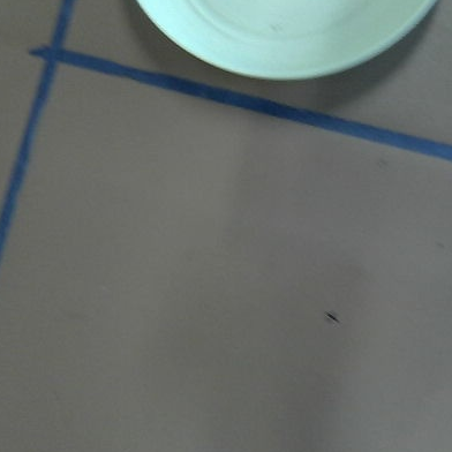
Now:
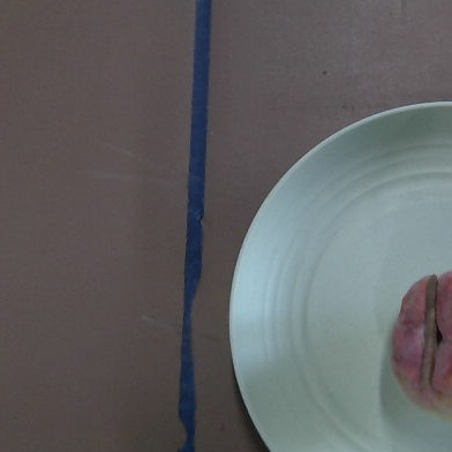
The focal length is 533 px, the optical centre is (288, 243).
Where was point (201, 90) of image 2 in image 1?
out of view
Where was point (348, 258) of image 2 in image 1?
out of view
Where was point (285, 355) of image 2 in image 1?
out of view
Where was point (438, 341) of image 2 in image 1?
out of view
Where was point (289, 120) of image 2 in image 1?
out of view
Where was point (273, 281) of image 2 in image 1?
out of view
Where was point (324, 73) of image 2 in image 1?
out of view
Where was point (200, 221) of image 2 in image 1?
out of view
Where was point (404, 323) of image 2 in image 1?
out of view
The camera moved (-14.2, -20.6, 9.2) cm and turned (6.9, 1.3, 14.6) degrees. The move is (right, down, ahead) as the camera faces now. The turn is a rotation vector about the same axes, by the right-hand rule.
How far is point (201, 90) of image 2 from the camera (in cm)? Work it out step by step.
Match in image 1: out of view, so can't triangulate
Depth by eye ≈ 33.3 cm
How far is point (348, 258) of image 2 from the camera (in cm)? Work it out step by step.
Match in image 1: out of view, so can't triangulate
Depth by eye ≈ 30.3 cm
